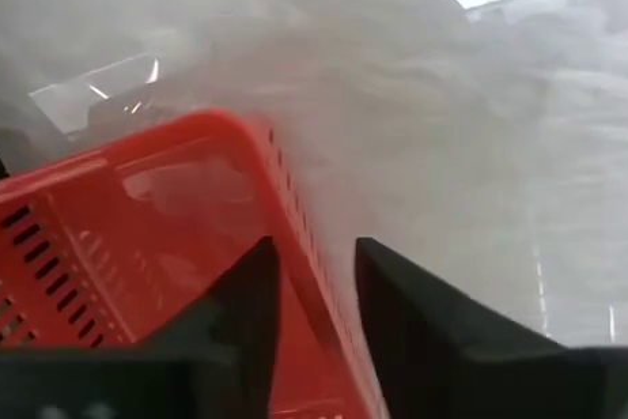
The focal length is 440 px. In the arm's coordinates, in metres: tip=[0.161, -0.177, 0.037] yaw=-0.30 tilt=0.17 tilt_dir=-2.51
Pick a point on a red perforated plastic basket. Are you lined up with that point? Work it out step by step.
Red perforated plastic basket: at (113, 271)
Going straight down, the gripper lands at: (322, 163)
Error right in the picture ≈ -0.088 m
Error up in the picture ≈ -0.055 m
Picture right, in the arm's axes = (cos(yaw), sin(yaw)) = (cos(-0.30), sin(-0.30)) = (0.955, -0.296)
Picture up, in the arm's axes = (-sin(yaw), cos(yaw)) = (0.296, 0.955)
Move = error right × picture right + error up × picture up = -0.088 × (0.955, -0.296) + (-0.055) × (0.296, 0.955) = (-0.100, -0.026) m
Goal = tip + move = (0.161, -0.177) + (-0.100, -0.026) = (0.061, -0.203) m
Length of the move = √((-0.100)² + (-0.026)²) = 0.103 m
Lined up (within 0.02 m)? 0.103 ≥ 0.02, so no
